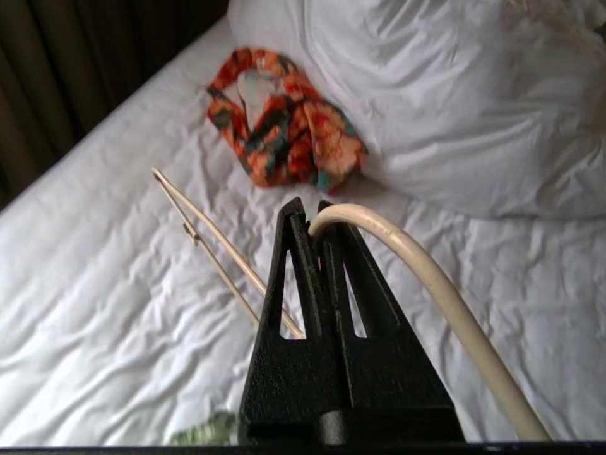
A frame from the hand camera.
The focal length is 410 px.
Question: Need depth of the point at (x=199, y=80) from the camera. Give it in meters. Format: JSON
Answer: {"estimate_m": 1.009}

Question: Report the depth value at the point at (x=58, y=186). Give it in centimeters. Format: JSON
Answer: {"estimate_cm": 77.0}

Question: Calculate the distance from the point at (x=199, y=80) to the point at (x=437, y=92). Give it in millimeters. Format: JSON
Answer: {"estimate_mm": 579}

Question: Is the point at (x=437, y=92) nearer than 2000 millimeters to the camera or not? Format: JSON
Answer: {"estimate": true}

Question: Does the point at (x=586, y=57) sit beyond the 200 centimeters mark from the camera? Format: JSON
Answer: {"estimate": false}

